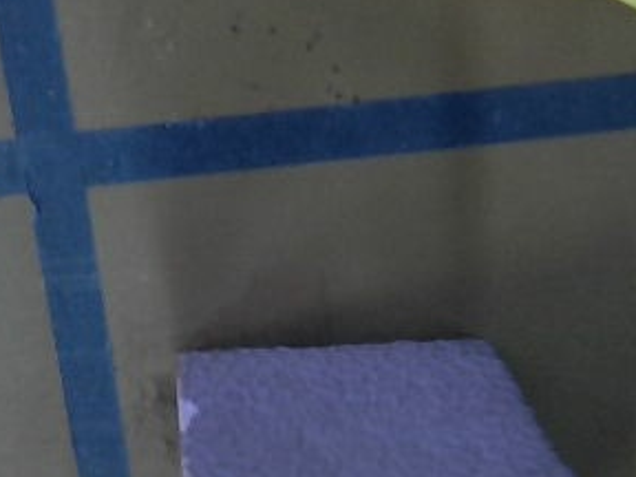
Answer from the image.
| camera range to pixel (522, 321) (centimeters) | 19.3 |
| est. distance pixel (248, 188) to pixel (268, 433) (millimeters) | 42 |
